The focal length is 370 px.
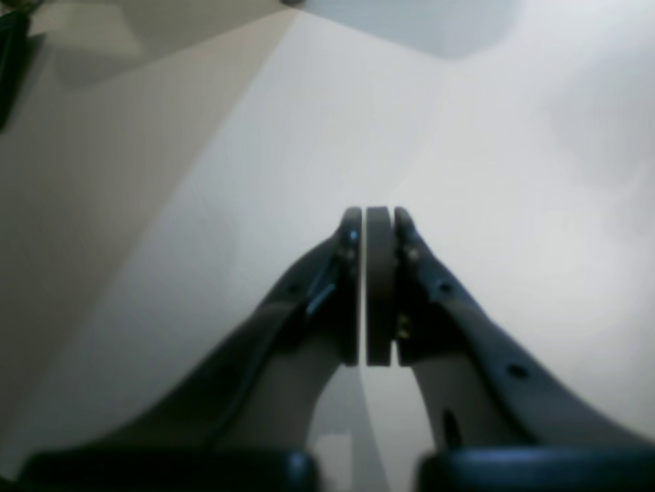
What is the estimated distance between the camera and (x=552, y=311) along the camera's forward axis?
18.2cm

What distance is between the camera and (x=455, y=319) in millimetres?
71

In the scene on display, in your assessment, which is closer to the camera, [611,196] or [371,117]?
[611,196]

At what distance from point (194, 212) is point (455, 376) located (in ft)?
0.913

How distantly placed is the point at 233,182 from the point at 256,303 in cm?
10.1

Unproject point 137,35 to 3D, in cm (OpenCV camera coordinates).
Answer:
(-19.6, -22.0, 41.5)

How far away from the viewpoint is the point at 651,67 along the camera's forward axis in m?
0.196

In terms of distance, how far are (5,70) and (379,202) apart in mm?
484

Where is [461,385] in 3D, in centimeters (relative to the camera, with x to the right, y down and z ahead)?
(2.5, 2.6, 6.6)

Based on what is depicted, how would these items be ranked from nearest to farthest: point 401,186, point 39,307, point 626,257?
point 626,257 → point 401,186 → point 39,307

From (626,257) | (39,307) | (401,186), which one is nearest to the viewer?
(626,257)

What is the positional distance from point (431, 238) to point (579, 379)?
0.108 metres

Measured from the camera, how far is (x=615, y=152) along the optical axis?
0.191 m

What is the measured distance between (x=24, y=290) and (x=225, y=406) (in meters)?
0.397

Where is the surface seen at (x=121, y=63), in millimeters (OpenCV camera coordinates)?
(-210, -188, 411)

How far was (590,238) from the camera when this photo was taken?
0.184m

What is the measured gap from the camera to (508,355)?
0.062 m

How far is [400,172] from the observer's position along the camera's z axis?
245 mm

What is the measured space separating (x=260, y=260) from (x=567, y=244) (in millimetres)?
196

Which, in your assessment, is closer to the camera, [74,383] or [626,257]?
[626,257]

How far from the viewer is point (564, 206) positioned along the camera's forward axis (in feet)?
0.638

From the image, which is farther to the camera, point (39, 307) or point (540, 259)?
point (39, 307)

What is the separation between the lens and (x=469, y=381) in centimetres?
6.3
